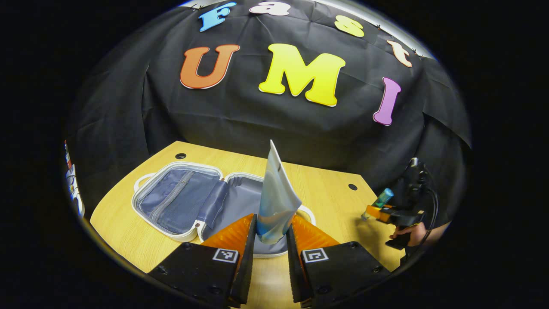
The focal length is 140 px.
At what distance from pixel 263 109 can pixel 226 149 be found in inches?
11.56

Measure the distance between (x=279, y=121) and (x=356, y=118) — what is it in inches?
14.49

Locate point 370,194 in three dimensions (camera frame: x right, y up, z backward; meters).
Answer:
(0.462, -0.216, -0.512)

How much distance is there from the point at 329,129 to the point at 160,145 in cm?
95.3

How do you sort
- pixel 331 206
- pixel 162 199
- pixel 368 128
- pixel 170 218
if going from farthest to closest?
pixel 368 128 > pixel 331 206 > pixel 162 199 > pixel 170 218

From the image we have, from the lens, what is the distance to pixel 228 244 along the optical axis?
72 mm

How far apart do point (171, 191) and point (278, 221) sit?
353mm

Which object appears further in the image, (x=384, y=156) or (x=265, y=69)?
(x=384, y=156)

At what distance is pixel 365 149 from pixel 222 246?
766mm

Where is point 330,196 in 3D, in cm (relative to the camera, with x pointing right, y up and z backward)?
(21.6, -18.4, -47.0)

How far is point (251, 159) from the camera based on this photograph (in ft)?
2.13

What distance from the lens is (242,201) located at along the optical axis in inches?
15.10

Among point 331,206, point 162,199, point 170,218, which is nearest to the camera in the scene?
point 170,218

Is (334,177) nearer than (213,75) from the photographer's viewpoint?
No

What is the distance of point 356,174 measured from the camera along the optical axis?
0.70 meters

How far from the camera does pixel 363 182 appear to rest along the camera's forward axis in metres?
0.61

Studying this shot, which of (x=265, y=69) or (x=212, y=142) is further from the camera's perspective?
(x=212, y=142)

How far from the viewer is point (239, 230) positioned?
9.5 cm

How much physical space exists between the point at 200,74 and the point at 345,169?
93.5cm

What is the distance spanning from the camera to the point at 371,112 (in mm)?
511

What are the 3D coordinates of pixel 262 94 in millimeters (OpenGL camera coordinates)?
(-51, 287, -517)

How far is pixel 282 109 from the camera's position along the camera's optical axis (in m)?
0.55

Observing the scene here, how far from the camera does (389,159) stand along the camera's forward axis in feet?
2.05
